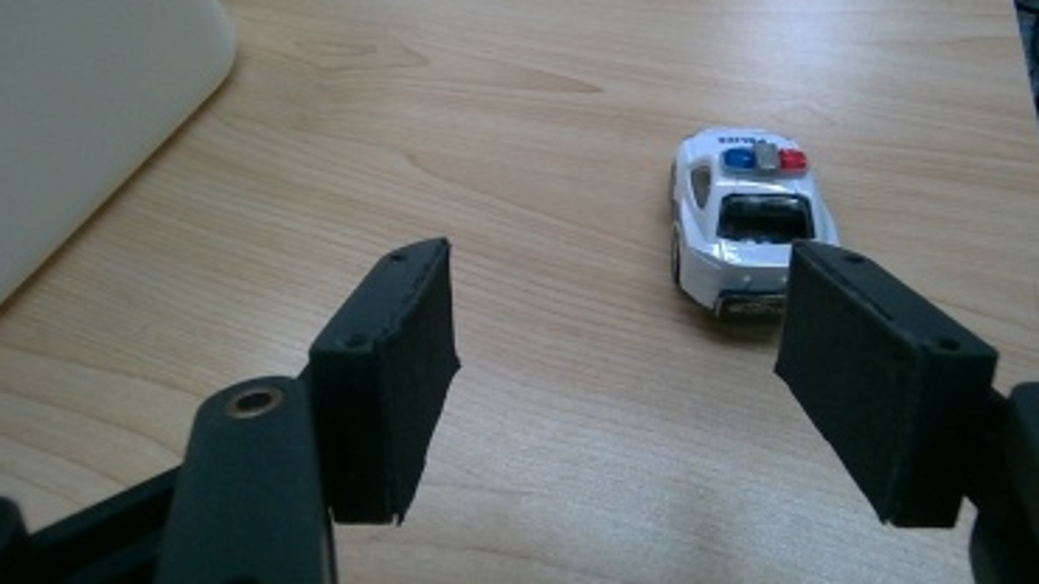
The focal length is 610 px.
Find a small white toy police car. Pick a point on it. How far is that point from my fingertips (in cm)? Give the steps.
Where the fingertips would meet: at (614, 284), depth ≈ 11.2 cm
Small white toy police car: at (748, 200), depth ≈ 15.4 cm
Ahead = object depth − fingertip depth = 15.4 − 11.2 = 4.2 cm
Right of the fingertips ≈ 3.7 cm
Down from the fingertips ≈ -1.9 cm
Distance = √(ahead² + right² + down²) = √(4.2² + 3.7² + (-1.9)²) = 5.9 cm
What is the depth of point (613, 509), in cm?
14.2
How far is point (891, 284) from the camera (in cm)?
8.4
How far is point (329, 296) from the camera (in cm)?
18.0
